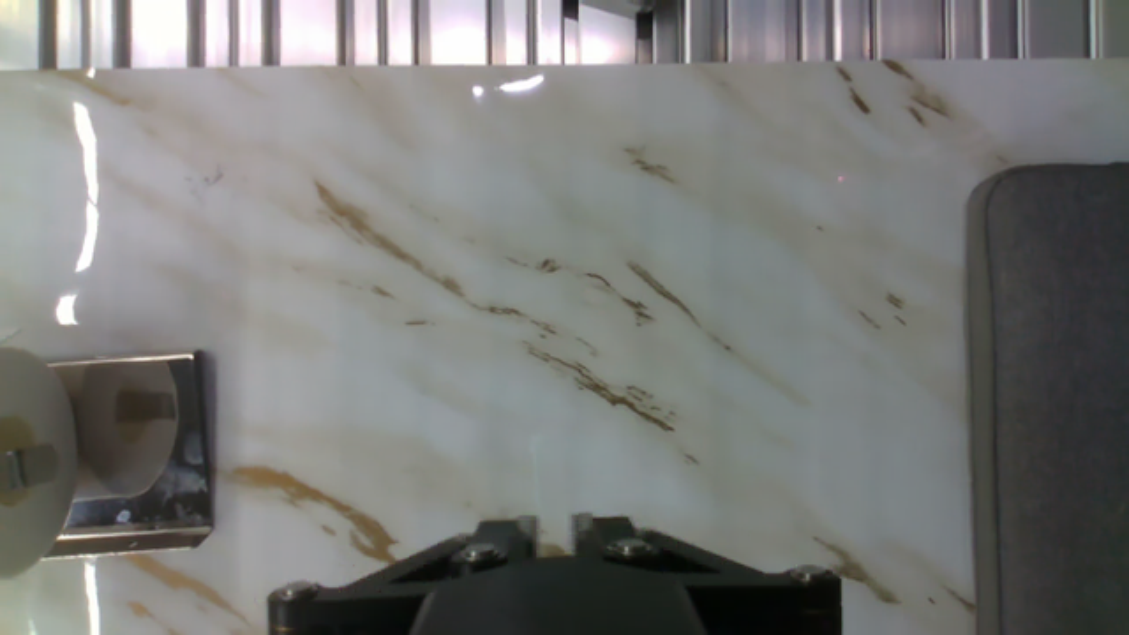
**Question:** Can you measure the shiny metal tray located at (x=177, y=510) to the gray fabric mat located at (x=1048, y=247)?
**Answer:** around 476 millimetres

